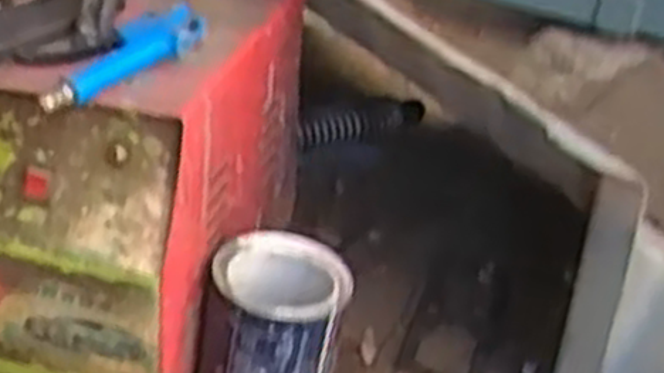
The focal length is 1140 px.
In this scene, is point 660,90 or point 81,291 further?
point 660,90

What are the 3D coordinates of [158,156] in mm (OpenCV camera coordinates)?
(-122, -21, 796)

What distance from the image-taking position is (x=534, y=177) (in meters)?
1.190

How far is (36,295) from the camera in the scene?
82.5 cm

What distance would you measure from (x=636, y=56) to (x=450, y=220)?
43.4 cm

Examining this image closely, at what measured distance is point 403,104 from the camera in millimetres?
1342

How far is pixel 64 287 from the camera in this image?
815 millimetres

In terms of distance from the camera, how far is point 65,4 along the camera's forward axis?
905 mm

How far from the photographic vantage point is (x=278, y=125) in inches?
40.03

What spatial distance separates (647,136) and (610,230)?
613 millimetres

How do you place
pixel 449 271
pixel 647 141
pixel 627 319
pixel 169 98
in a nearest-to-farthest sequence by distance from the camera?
pixel 169 98
pixel 627 319
pixel 449 271
pixel 647 141

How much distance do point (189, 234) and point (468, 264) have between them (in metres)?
0.373

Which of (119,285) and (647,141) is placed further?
(647,141)

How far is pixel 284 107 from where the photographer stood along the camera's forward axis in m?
1.022

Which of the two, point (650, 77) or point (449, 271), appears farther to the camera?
point (650, 77)

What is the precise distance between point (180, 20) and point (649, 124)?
0.737 meters

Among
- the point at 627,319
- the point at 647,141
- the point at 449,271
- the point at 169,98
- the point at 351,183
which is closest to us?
the point at 169,98

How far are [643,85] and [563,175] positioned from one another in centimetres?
32.4

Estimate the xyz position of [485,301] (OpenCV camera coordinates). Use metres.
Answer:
(0.143, 0.107, 1.072)

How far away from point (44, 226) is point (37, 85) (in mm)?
101

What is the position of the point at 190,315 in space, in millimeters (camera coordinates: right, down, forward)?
(-110, 101, 879)

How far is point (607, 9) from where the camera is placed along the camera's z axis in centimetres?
143.8

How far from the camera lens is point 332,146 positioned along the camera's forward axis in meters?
1.283
